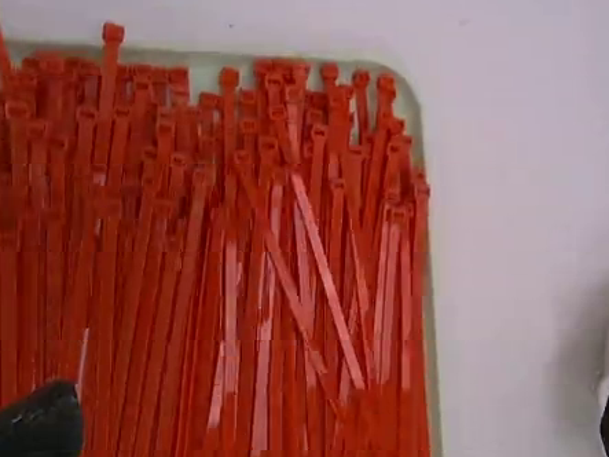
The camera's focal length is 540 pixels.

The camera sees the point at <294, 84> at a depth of 28.1cm.
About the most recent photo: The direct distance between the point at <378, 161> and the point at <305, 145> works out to 4.4cm.
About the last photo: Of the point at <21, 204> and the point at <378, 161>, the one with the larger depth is the point at <378, 161>.
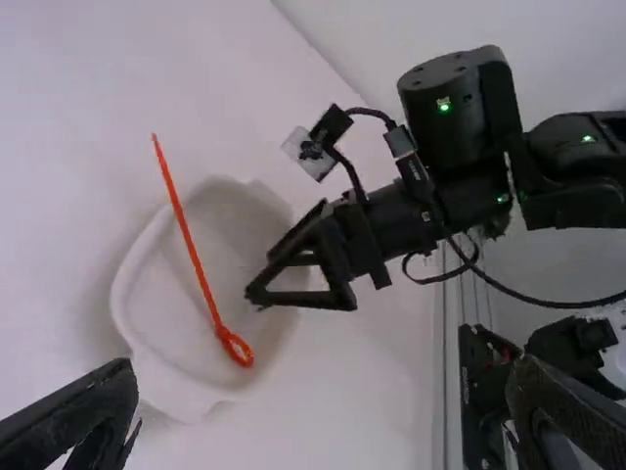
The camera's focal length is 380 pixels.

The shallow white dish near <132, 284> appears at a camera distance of 28.5cm.
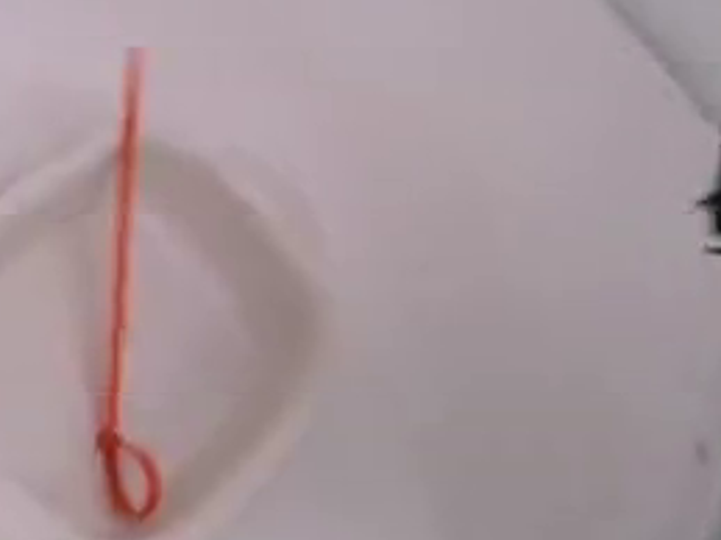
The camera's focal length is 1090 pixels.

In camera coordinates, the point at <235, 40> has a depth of 60.4cm.
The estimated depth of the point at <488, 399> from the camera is 60.3cm.
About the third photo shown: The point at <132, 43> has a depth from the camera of 54.9cm.
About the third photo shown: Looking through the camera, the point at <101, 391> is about 43.8cm away.
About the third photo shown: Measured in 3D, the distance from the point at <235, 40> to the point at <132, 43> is 7.3cm.
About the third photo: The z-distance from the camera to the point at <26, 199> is 41.6cm.
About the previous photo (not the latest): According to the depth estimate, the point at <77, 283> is 27.1cm from the camera.
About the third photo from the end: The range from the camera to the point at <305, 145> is 28.3cm.
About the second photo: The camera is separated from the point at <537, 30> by 69.3cm.
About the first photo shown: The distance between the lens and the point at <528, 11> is 34.8cm.
